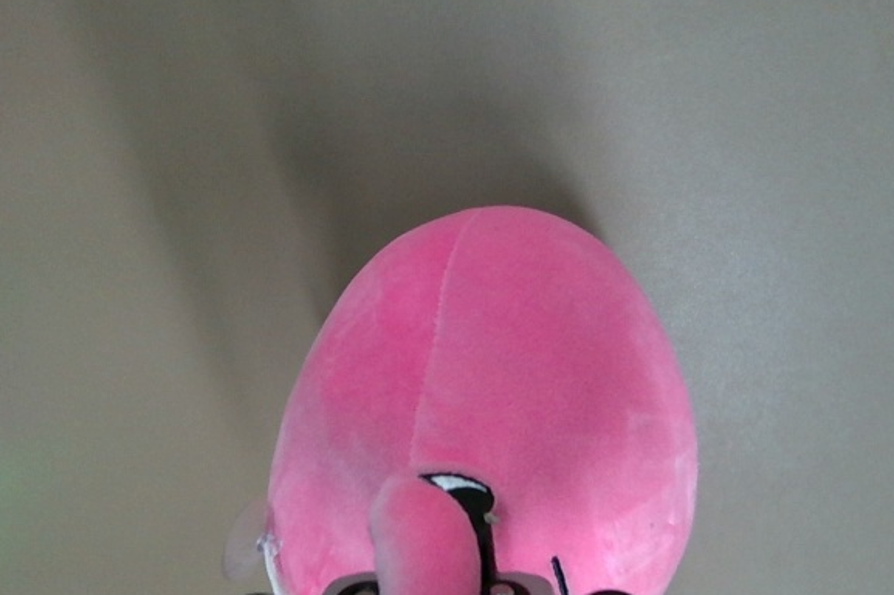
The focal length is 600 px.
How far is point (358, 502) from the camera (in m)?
0.160
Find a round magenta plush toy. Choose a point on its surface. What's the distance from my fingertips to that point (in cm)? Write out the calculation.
Where the fingertips would meet: at (448, 548), depth: about 16.4 cm
Round magenta plush toy: at (495, 354), depth: about 17.2 cm
Ahead = object depth - fingertip depth = 17.2 - 16.4 = 0.8 cm
Right of the fingertips: about 1.3 cm
Down from the fingertips: about -5.3 cm
Straight-line distance = sqrt(ahead^2 + right^2 + down^2) = sqrt(0.8^2 + 1.3^2 + (-5.3)^2) = 5.5 cm
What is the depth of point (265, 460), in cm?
36.4
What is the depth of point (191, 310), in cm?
35.3
